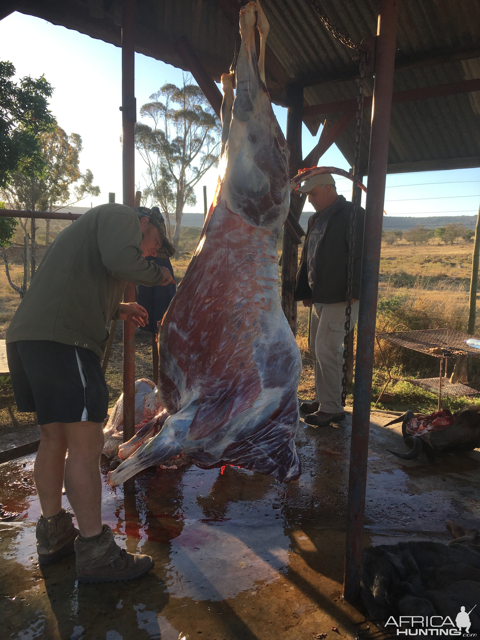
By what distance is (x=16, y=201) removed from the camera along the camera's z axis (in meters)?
20.5

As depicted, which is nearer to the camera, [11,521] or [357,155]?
[357,155]

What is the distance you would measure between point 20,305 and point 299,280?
3.15 meters

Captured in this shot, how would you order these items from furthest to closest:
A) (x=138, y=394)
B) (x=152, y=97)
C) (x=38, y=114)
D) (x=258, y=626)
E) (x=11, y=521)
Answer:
1. (x=152, y=97)
2. (x=38, y=114)
3. (x=138, y=394)
4. (x=11, y=521)
5. (x=258, y=626)

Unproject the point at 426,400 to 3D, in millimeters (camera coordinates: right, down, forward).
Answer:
(2691, 1169, 5988)

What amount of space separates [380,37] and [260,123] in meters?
0.62

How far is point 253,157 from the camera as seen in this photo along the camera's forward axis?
81.3 inches

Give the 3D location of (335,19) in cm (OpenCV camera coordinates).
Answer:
(94, -296, 409)

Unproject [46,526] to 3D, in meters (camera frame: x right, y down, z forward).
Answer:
(-1.02, 1.09, 2.18)

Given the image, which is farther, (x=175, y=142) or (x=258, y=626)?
(x=175, y=142)

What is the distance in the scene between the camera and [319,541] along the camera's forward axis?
91.2 inches

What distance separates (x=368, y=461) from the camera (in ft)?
11.3

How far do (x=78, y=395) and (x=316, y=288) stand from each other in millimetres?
2717

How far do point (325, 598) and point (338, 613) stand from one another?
9 cm

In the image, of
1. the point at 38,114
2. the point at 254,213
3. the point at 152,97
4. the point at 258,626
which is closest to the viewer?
the point at 258,626

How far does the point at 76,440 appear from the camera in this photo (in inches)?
80.5

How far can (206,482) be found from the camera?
3010mm

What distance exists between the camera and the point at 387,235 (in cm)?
6147

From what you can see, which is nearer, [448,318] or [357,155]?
[357,155]

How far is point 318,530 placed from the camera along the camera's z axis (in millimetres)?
2414

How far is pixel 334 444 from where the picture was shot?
11.9ft

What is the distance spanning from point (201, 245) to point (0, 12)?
7.60ft

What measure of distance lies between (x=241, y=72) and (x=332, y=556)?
2513 millimetres
